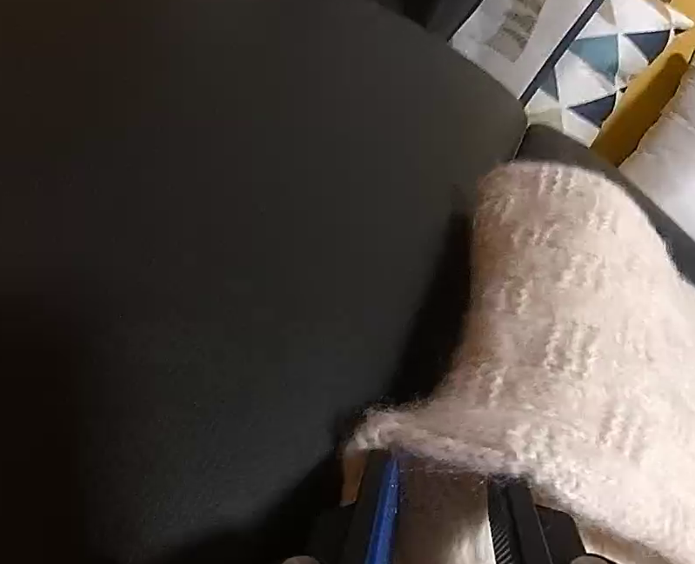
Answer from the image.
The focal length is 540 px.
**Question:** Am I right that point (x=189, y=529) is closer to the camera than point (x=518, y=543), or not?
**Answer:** no

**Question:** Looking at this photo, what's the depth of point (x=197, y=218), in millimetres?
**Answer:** Estimated at 161 millimetres.

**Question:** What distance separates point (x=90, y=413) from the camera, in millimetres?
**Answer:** About 107 millimetres.

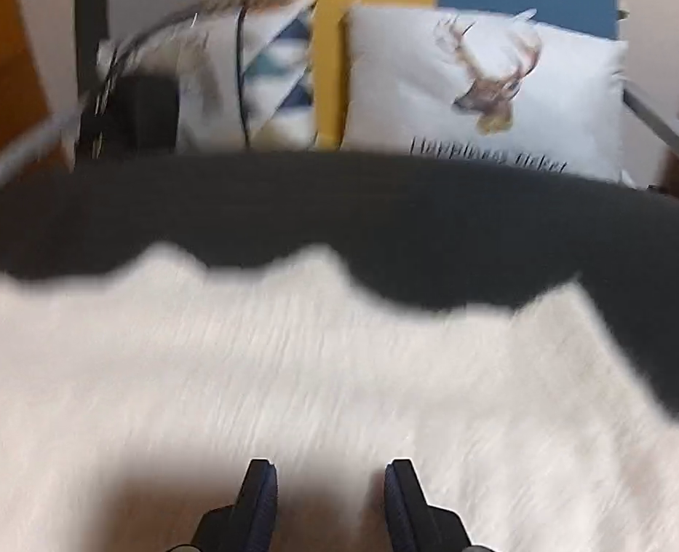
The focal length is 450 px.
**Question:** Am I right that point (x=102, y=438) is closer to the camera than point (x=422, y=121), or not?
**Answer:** yes

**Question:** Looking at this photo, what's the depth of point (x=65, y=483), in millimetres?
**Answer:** Estimated at 121 millimetres.

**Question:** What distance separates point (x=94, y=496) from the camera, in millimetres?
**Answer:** About 118 millimetres.

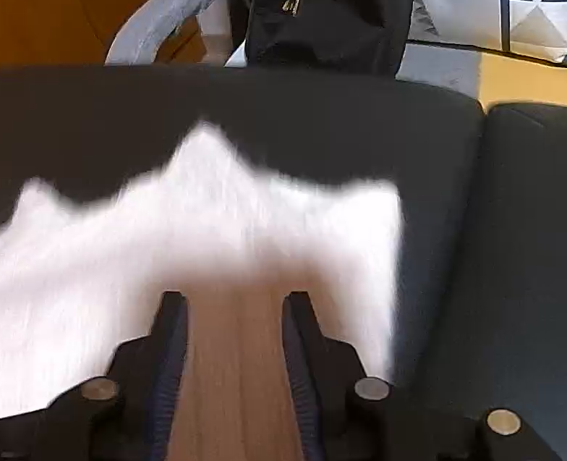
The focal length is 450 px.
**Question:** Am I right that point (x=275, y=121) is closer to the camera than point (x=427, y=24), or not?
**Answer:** yes

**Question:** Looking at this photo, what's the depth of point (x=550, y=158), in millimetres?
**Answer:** Estimated at 224 millimetres.

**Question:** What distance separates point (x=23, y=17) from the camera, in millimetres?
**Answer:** About 762 millimetres.

